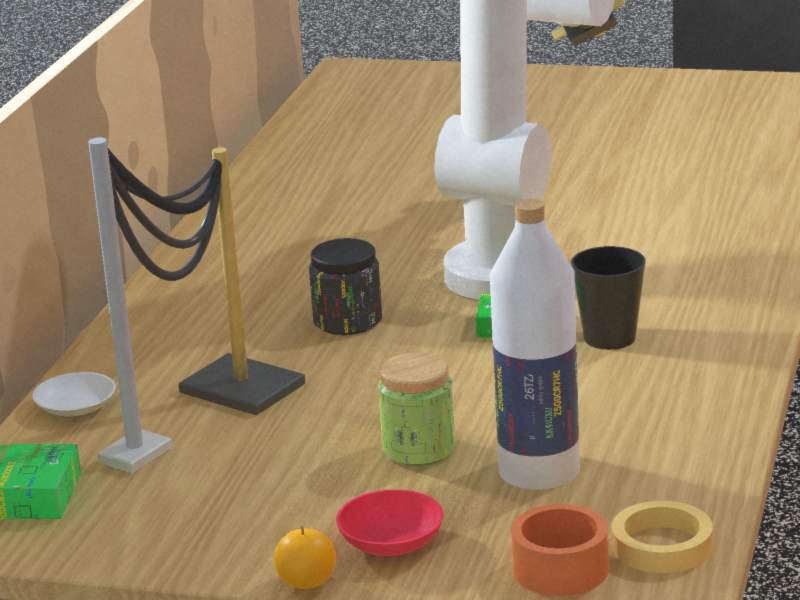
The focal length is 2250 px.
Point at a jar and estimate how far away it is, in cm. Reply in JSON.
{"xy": [345, 286], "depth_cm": 273.9}
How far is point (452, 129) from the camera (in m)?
2.805
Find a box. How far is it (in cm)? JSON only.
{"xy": [37, 479], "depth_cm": 240.7}
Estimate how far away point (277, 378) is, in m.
2.643
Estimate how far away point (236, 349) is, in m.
2.626
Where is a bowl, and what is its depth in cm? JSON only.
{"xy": [390, 521], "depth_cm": 234.8}
